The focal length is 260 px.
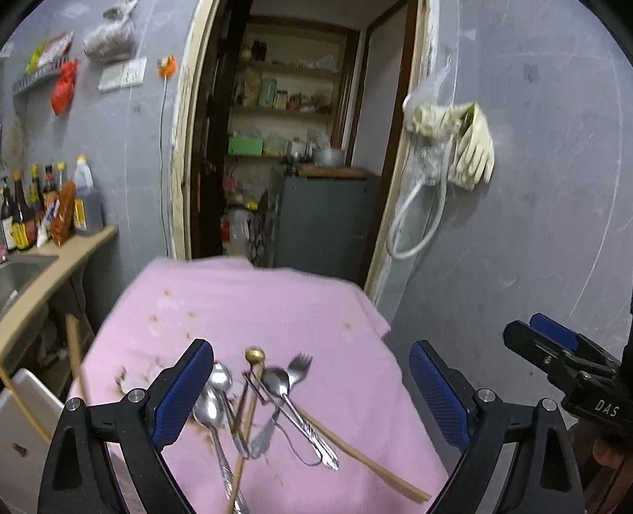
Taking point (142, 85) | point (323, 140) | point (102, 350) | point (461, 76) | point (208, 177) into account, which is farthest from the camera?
point (323, 140)

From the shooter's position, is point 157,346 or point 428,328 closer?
point 157,346

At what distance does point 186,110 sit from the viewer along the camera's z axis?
579mm

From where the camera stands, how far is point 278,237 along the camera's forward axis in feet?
3.825

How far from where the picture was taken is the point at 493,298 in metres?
0.534

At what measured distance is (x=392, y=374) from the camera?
1.134ft

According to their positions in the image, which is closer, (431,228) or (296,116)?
(431,228)

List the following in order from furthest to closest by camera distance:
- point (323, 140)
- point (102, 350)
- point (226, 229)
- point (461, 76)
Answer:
point (323, 140)
point (226, 229)
point (461, 76)
point (102, 350)

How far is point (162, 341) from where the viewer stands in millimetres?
318

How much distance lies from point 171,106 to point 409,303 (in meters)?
1.055

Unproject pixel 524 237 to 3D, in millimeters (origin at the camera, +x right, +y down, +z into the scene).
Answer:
(485, -54, 448)

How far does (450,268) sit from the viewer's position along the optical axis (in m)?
0.712

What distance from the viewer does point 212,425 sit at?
0.229m

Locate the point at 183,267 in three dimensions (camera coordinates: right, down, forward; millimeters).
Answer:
(-279, 20, 487)

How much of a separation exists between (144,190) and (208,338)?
571 mm

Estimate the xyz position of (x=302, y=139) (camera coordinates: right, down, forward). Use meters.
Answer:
(-0.106, -0.950, 1.904)

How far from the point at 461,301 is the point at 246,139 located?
1666 millimetres

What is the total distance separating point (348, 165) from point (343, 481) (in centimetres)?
182.9

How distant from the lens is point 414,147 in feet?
2.381

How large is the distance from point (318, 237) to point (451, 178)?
0.712 meters

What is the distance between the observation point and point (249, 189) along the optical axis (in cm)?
187.2

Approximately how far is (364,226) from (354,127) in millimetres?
867

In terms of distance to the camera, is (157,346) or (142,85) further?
(142,85)
